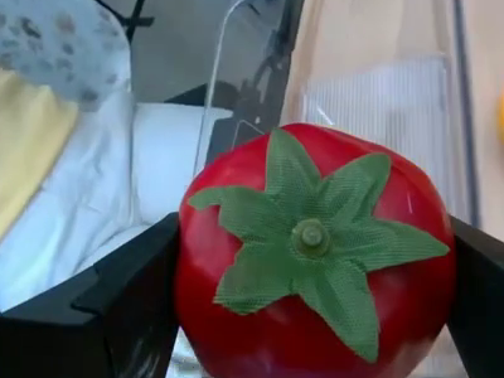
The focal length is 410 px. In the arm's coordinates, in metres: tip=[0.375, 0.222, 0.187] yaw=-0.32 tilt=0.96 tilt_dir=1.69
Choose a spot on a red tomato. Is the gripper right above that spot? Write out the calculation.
Red tomato: pixel (315, 262)
Where the gripper would land: (310, 234)
Error right in the picture ≈ 0.012 m
Error up in the picture ≈ -0.014 m
Picture right, in the arm's axes = (cos(yaw), sin(yaw)) = (cos(-0.32), sin(-0.32)) = (0.949, -0.315)
Picture up, in the arm's axes = (-sin(yaw), cos(yaw)) = (0.315, 0.949)
Move = error right × picture right + error up × picture up = 0.012 × (0.949, -0.315) + (-0.014) × (0.315, 0.949) = (0.007, -0.017) m
Goal = tip + move = (0.375, 0.222) + (0.007, -0.017) = (0.382, 0.205) m
Distance to move = √(0.007² + (-0.017)²) = 0.018 m
Lined up (within 0.02 m)? 0.018 < 0.02, so yes
